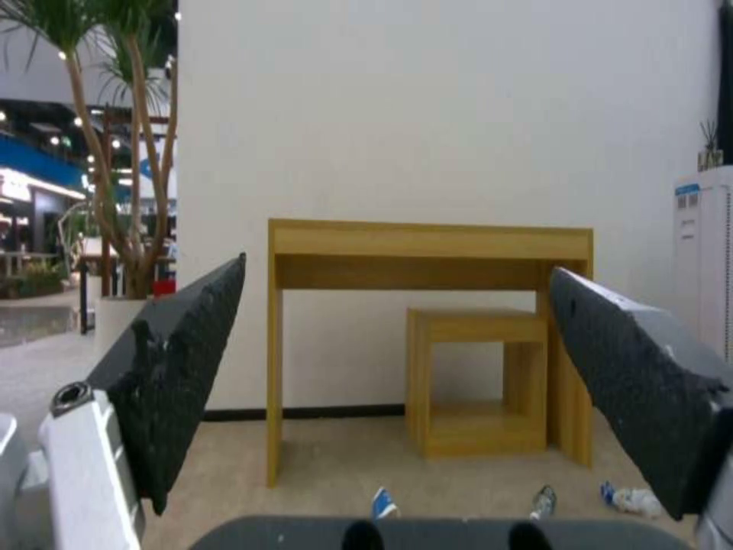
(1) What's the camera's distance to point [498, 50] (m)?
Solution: about 2.167 m
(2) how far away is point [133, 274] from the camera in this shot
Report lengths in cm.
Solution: about 213.5 cm
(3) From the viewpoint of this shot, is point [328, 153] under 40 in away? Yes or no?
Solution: no
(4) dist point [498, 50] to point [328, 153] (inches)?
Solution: about 43.7 in
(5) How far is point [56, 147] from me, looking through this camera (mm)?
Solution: about 5038 mm
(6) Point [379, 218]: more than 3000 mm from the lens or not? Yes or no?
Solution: no
